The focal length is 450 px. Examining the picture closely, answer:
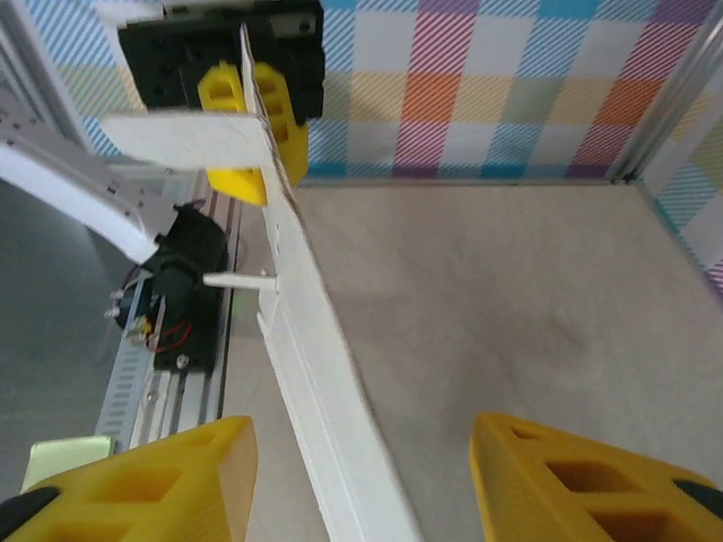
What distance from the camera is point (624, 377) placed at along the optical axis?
0.57 m

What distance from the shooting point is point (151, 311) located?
57.7 cm

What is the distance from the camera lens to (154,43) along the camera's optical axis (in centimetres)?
20.3

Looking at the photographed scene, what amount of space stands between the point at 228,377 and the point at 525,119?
2.123 ft

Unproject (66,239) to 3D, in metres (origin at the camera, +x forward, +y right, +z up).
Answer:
(0.644, -0.425, 0.048)

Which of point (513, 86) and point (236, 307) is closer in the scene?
point (236, 307)

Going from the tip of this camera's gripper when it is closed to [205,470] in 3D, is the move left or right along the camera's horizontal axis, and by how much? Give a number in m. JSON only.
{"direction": "left", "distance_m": 0.025}

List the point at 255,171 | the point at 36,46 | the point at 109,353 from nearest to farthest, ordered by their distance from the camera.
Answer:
the point at 255,171 → the point at 109,353 → the point at 36,46

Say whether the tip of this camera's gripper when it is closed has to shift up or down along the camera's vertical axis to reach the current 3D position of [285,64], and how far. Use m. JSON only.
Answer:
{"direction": "up", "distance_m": 0.135}

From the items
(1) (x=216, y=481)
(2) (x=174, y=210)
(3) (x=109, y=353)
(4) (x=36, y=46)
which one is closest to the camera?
(1) (x=216, y=481)

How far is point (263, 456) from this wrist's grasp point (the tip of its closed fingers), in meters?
0.43

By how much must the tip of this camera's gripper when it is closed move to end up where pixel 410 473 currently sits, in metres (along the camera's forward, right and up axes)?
(0.387, 0.057, -0.183)

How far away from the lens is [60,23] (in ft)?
1.93

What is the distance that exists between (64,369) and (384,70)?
60.1cm

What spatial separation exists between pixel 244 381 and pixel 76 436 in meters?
0.18

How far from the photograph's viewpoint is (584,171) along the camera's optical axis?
0.88 meters

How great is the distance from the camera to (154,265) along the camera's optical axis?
478mm

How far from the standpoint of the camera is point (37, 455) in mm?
448

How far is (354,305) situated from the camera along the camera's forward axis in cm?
61.0

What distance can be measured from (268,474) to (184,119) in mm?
435

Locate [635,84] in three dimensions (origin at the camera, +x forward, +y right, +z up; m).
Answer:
(0.736, 0.467, 0.316)

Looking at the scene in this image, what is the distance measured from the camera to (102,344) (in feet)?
1.79

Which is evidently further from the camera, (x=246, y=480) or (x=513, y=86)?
(x=513, y=86)

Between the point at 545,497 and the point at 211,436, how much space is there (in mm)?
56

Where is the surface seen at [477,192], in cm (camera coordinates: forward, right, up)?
(77.2, 21.0, 14.0)

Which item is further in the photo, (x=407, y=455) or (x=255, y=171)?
(x=407, y=455)

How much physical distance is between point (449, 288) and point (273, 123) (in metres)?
0.47
